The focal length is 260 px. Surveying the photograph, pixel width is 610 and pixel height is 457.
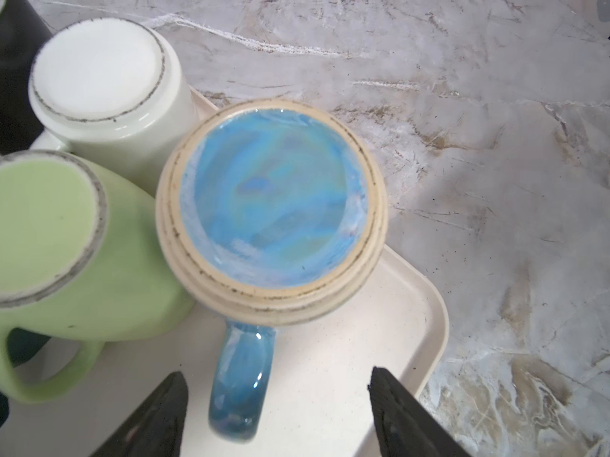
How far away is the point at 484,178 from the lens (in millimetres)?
248

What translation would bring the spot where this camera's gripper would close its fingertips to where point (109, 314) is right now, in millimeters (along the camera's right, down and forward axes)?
(-73, -20, 6)

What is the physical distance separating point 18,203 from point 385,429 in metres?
0.146

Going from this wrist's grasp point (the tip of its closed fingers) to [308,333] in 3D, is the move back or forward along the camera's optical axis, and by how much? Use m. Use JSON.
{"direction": "forward", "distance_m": 0.087}

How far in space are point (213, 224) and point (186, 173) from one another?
0.020m

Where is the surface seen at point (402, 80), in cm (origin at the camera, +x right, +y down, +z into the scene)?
(9.5, -13.7, 27.1)

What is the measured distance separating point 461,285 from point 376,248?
162 mm

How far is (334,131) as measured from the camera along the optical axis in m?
0.094

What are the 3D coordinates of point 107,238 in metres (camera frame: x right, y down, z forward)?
(-0.074, 0.004, 0.089)

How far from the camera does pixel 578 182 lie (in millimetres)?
262

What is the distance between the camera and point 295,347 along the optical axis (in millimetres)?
175

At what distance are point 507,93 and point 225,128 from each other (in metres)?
0.317

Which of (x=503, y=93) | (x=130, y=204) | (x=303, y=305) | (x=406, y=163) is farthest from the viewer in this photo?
(x=503, y=93)

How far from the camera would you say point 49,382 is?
0.414 ft

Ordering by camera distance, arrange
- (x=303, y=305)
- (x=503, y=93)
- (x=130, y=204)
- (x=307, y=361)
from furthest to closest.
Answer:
(x=503, y=93)
(x=307, y=361)
(x=130, y=204)
(x=303, y=305)

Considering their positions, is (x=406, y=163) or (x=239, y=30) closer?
(x=406, y=163)

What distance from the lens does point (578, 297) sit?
224mm

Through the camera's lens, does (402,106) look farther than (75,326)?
Yes

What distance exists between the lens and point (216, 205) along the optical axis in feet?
0.275

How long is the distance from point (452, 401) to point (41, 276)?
0.237m

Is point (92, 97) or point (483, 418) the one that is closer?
point (92, 97)

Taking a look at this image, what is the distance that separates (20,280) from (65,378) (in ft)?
0.321

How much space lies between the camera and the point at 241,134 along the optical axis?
0.091 metres

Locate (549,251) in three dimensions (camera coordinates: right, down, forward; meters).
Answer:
(0.201, 0.019, 0.233)

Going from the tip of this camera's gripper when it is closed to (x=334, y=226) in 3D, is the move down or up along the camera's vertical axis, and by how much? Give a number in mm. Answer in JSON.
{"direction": "up", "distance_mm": 54}

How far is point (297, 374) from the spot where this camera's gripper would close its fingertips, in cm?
8.6

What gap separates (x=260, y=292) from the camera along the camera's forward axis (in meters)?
0.076
